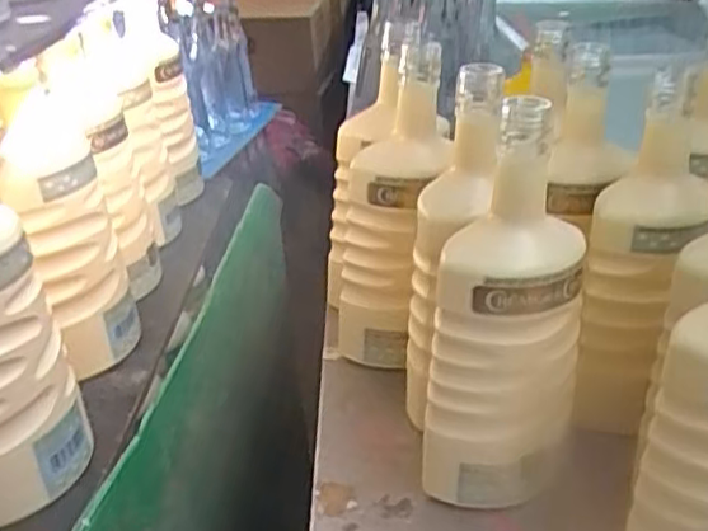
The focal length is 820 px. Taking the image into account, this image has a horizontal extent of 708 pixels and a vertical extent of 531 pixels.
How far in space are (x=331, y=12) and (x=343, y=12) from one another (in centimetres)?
7.3

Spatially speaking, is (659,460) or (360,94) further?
(360,94)

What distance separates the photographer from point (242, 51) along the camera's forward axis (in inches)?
48.23

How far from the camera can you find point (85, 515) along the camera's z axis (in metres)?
0.498

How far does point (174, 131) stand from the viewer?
810 mm

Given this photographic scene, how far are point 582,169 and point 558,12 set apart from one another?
1.998 feet

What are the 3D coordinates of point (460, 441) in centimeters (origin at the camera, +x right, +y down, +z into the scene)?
(6.6, 10.9, 50.2)

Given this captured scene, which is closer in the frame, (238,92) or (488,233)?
(488,233)

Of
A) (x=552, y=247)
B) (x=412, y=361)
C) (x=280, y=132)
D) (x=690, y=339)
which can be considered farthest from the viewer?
(x=280, y=132)

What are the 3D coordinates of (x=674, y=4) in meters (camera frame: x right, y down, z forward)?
(0.425, -0.347, 1.069)

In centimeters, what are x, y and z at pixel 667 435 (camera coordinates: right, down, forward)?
(15.7, 8.5, 40.2)

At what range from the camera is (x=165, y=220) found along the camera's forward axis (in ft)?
2.587

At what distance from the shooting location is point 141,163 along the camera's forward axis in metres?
0.709

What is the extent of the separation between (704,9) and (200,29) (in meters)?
0.684

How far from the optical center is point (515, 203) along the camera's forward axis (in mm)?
484

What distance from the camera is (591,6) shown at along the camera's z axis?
3.482 feet

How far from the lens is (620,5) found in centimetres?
109.6

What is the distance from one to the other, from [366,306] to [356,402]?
0.242ft

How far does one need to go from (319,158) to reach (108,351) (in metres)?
1.109

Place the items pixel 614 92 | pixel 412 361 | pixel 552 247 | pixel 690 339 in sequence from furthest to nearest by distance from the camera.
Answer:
1. pixel 614 92
2. pixel 412 361
3. pixel 552 247
4. pixel 690 339

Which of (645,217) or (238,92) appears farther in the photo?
(238,92)

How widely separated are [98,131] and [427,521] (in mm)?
380

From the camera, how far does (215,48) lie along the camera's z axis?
3.827ft
